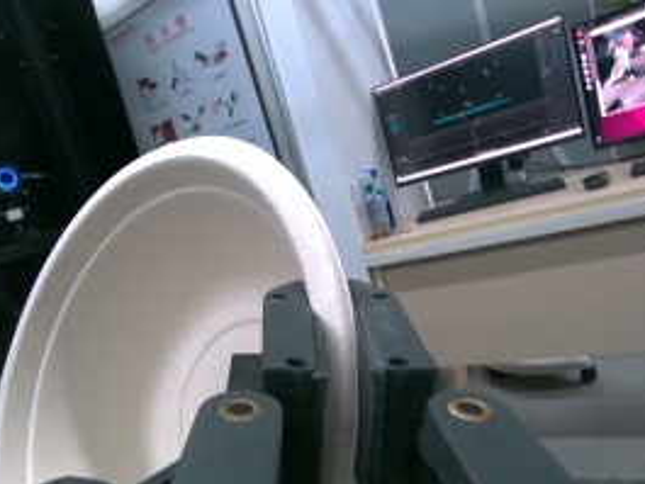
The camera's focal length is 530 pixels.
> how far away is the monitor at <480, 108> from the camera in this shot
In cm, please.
166.8 centimetres
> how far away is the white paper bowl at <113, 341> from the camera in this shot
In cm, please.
20.3 centimetres
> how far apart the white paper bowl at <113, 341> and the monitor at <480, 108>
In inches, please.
68.1 inches
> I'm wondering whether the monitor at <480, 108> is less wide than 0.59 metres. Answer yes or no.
Yes
